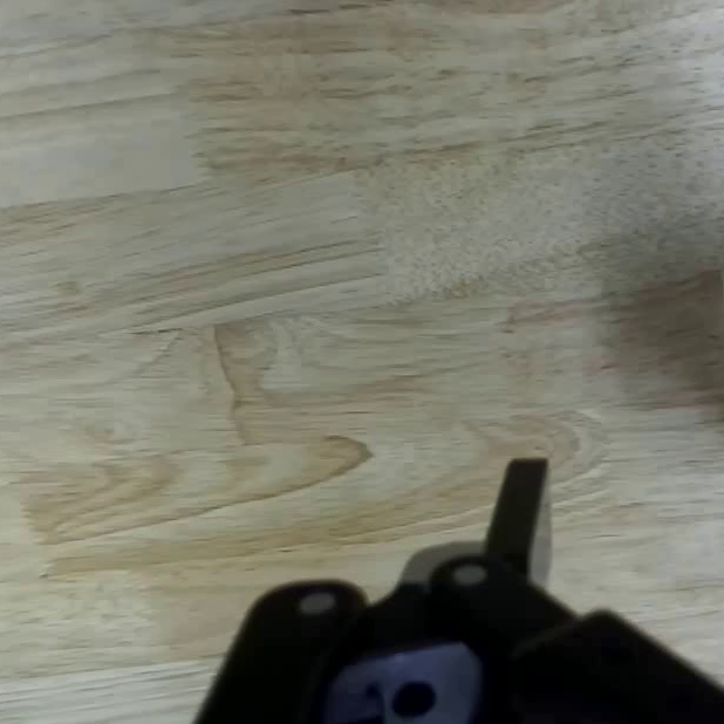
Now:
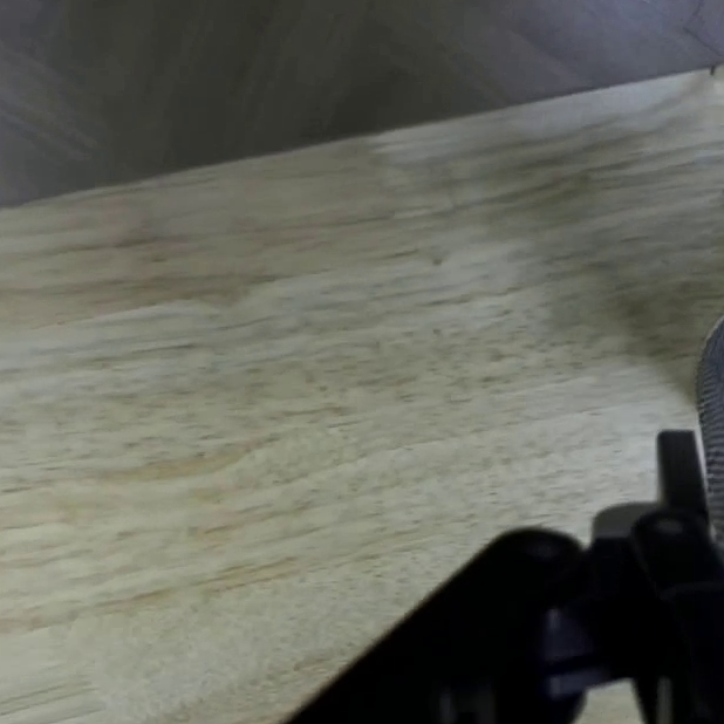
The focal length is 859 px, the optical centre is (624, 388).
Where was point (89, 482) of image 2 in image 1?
[425, 7]
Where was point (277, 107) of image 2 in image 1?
out of view
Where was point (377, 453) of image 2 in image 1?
[707, 11]
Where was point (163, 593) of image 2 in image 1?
[470, 148]
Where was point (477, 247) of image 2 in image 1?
out of view
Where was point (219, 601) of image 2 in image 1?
[521, 165]
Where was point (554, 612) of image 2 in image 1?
on the gripper
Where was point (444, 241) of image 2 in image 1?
out of view
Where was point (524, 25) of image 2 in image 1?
out of view
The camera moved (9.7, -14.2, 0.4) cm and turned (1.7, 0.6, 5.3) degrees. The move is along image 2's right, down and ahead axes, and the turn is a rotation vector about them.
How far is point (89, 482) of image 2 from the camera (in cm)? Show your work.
Match in image 1: (425, 7)
Lens distortion: small
Corrected for the turn = (425, 7) rotated by (-1.7, -0.6, -5.3) degrees = (385, 56)
Disparity in y = 56 - 482 = -426 px
Pixels from centre = 56 - 388 = -332 px
Depth = (focal length · move down - pixels from centre · move ahead) / disparity = (859 · (-14.2) - (-332) · 0.4) / (-426) = (-12197.8 - (-132.8)) / (-426) = -12065 / (-426) = 28.3 cm
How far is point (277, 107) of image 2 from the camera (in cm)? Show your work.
Match in image 1: out of view, so can't triangulate
Estimated depth ≈ 87.6 cm
